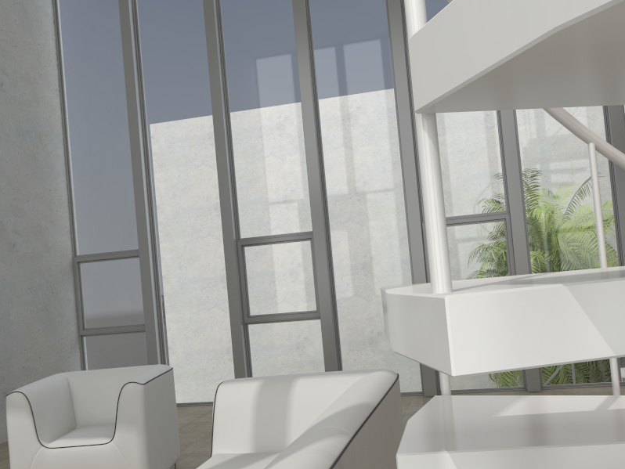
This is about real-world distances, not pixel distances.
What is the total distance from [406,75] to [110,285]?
12.1 feet

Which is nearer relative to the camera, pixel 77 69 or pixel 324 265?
pixel 324 265

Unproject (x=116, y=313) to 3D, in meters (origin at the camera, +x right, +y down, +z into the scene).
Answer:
(-2.04, 0.82, 7.23)

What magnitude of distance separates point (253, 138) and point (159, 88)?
3.79 ft

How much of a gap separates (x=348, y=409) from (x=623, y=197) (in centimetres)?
438

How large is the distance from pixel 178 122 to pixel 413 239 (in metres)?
2.69

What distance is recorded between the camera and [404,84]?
6.46 metres

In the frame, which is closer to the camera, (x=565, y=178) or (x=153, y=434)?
(x=153, y=434)

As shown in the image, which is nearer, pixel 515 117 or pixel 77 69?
pixel 515 117

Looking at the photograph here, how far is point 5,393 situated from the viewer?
6.12 metres

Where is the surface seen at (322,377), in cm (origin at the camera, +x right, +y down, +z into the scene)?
(5, 71, 344)

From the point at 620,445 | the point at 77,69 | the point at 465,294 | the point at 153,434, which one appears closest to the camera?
the point at 465,294

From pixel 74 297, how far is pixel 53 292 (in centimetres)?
36

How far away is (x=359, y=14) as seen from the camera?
6704 mm

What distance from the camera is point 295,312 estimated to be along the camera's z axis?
676 cm

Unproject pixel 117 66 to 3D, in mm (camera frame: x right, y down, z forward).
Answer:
(-2026, -1744, 7316)

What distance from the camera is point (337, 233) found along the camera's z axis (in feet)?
22.0

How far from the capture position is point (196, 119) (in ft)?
23.2

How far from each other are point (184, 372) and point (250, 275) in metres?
1.21

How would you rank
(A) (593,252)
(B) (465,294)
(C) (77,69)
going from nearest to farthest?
(B) (465,294)
(A) (593,252)
(C) (77,69)

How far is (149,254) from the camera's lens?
7050mm

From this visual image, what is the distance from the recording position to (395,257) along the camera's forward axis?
6.55 meters

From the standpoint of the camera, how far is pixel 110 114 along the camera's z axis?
732cm
